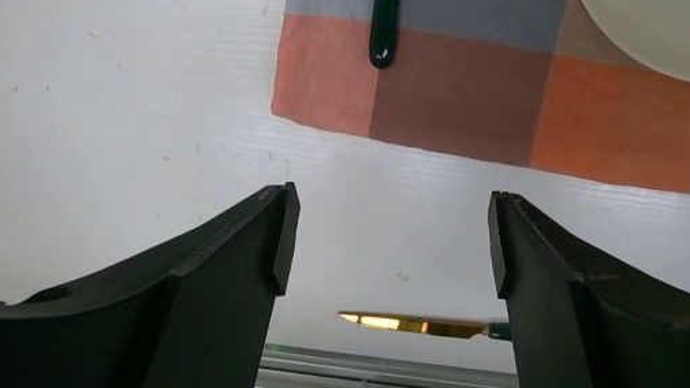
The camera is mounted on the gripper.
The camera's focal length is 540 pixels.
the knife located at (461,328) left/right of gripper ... right
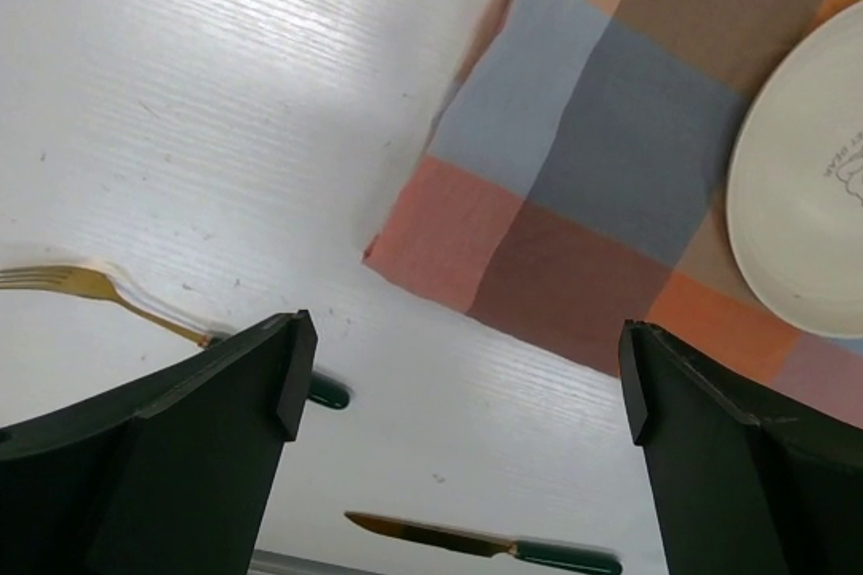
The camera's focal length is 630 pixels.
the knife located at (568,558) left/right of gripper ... right
